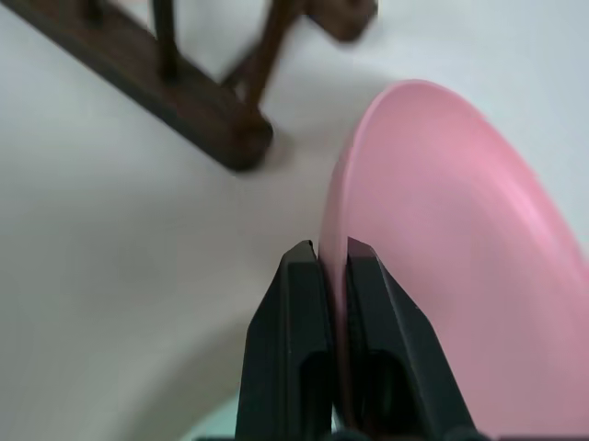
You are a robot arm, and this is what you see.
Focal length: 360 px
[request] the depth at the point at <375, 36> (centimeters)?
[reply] 21.7 centimeters
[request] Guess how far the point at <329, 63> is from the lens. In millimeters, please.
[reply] 201 millimeters
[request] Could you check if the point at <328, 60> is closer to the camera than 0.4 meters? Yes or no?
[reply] yes
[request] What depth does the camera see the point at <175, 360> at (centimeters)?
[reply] 14.4 centimeters
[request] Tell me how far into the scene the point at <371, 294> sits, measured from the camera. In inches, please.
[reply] 2.7 inches
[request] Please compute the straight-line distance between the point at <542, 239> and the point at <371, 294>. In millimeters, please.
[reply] 179 millimeters
